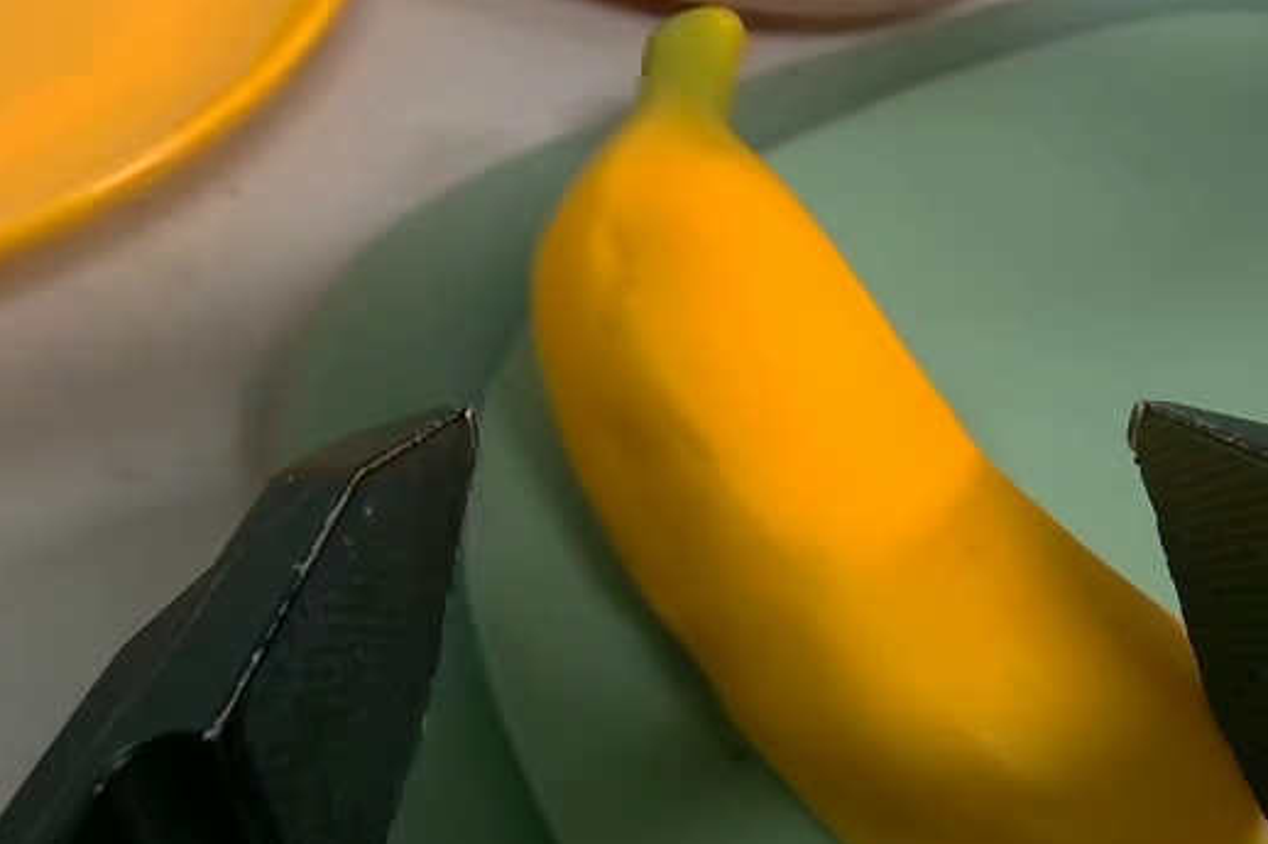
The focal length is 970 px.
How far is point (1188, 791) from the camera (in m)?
0.085
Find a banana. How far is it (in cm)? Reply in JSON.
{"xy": [951, 678], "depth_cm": 8.9}
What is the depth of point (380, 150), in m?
0.163
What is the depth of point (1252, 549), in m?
0.081
